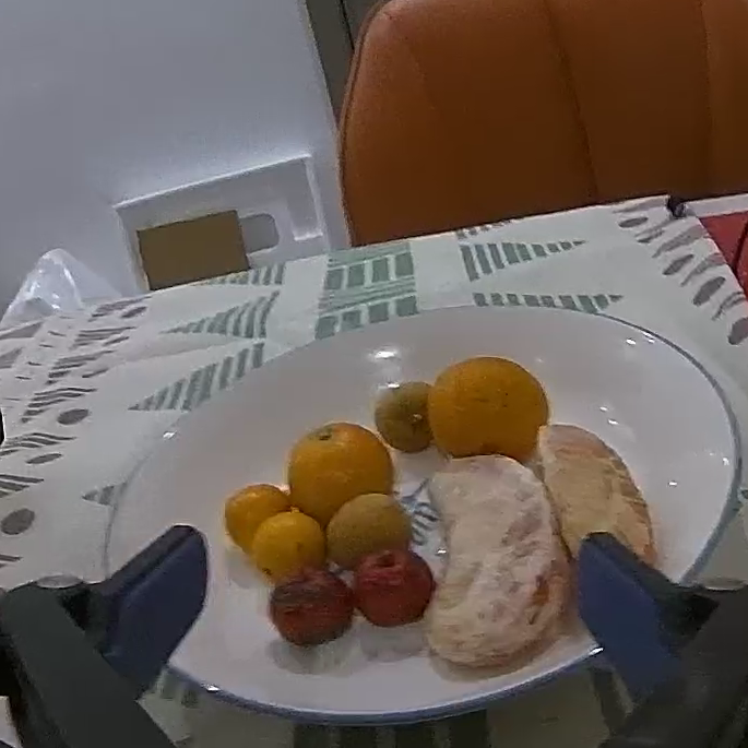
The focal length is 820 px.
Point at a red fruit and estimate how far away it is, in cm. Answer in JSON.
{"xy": [392, 584], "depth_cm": 23.6}
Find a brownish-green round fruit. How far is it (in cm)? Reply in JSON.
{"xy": [404, 427], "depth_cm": 31.0}
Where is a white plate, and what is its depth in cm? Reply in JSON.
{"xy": [622, 382], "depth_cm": 28.6}
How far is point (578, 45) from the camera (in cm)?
75.3
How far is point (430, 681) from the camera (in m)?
0.209
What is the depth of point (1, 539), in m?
0.330
